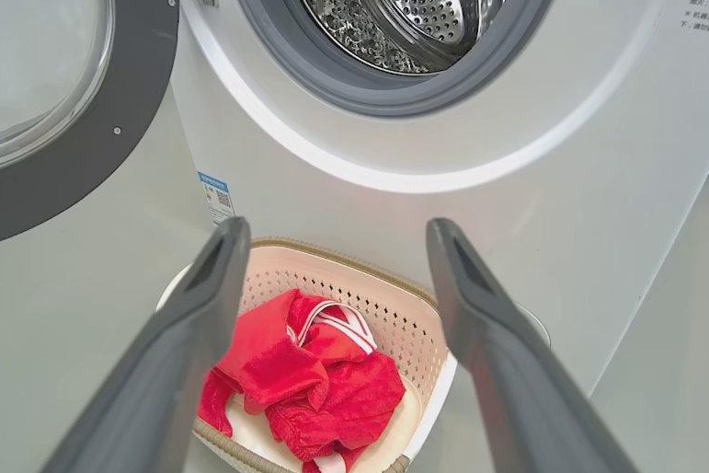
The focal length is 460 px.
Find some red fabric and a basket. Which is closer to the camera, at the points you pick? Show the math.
Red fabric: at (325, 389), depth ≈ 43.6 cm
Basket: at (289, 265), depth ≈ 54.1 cm
Depths: 43.6 < 54.1
Closer to the camera: red fabric
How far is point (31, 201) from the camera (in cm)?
42.2
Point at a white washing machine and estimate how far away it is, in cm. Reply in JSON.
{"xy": [452, 37], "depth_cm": 72.5}
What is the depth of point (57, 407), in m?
0.533
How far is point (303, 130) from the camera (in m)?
0.517
